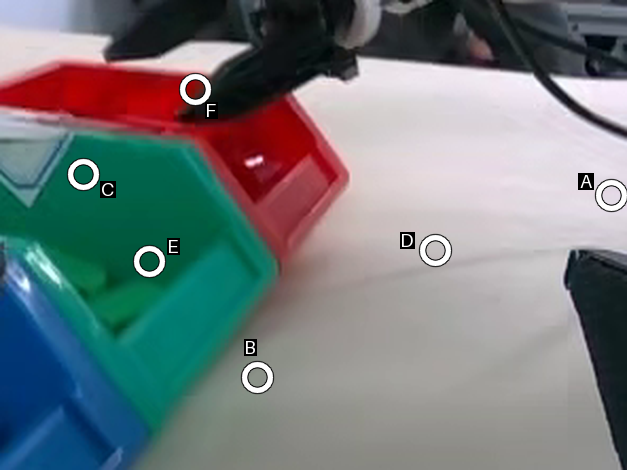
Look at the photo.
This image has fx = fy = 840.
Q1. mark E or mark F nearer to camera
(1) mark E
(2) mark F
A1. (1) mark E

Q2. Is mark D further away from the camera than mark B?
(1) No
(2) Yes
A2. (2) Yes

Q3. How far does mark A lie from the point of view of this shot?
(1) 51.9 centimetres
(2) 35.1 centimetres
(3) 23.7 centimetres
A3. (1) 51.9 centimetres

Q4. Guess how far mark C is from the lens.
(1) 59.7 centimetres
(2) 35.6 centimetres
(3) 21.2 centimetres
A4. (2) 35.6 centimetres

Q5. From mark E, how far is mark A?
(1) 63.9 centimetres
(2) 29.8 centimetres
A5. (2) 29.8 centimetres

